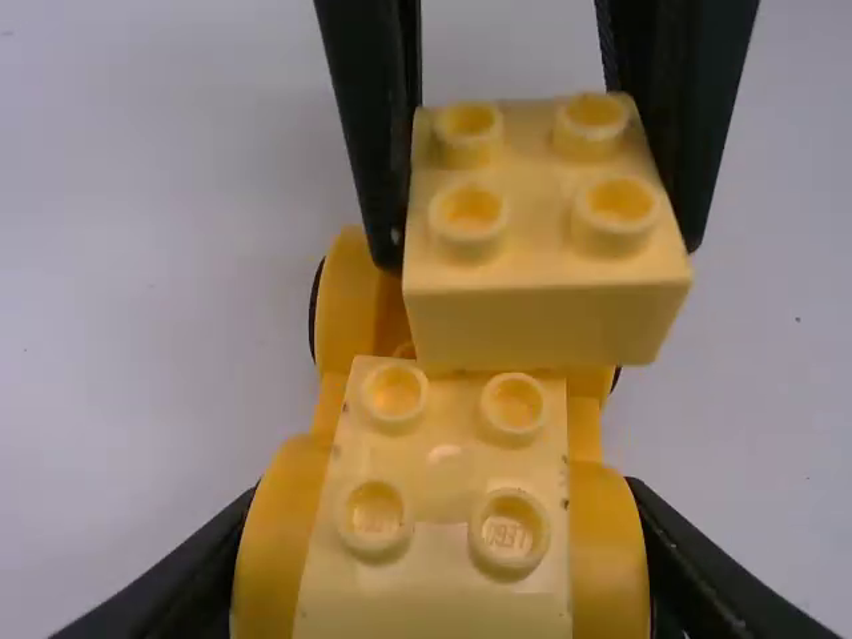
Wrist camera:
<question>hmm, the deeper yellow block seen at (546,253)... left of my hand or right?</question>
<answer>right</answer>
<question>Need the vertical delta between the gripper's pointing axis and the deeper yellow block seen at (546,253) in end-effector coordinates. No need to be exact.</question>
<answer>5 cm up</answer>
